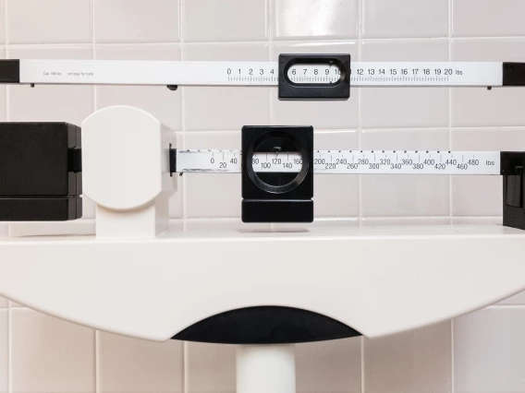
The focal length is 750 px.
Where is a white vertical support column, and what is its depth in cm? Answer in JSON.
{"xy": [128, 172], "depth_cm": 69.6}
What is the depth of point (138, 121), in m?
0.695
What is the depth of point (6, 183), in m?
0.705
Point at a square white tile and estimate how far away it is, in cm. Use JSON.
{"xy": [408, 184], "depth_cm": 95.5}
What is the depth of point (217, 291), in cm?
68.9
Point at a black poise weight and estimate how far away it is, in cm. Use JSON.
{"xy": [278, 181], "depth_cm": 73.1}
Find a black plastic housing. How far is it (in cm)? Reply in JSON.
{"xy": [266, 327], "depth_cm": 69.6}
